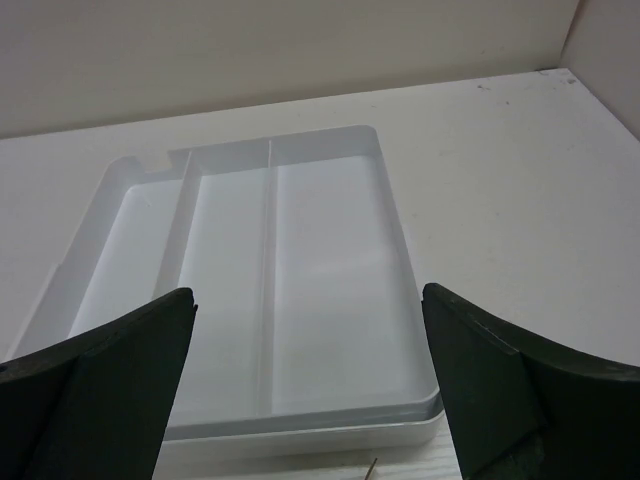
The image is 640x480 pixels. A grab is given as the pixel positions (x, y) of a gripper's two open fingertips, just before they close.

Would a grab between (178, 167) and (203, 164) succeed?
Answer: No

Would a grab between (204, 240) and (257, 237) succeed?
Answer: No

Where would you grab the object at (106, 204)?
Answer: [[162, 222], [198, 216]]

